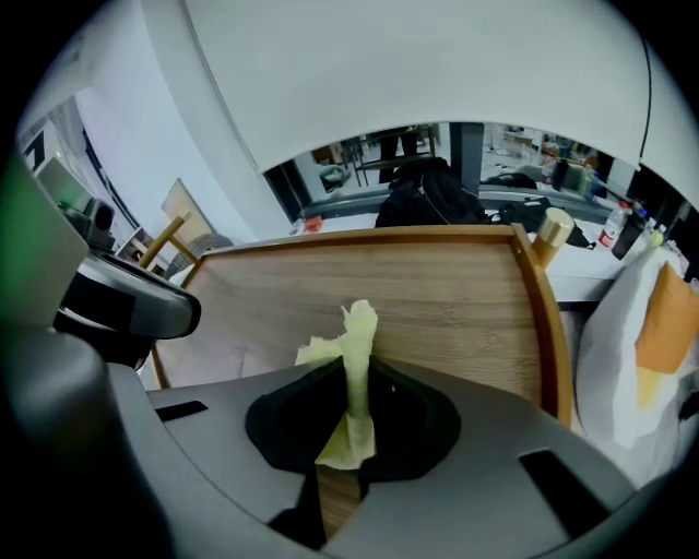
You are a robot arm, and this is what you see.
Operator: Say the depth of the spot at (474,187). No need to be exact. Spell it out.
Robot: Five hundred nine millimetres
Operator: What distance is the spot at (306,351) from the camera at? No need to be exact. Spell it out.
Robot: One hundred twenty-four millimetres
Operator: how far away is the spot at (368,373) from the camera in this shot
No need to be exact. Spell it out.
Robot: Ninety-four millimetres
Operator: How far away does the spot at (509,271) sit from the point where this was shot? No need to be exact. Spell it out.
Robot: One hundred twelve millimetres
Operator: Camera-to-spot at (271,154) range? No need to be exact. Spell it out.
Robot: Five hundred eighty-three millimetres
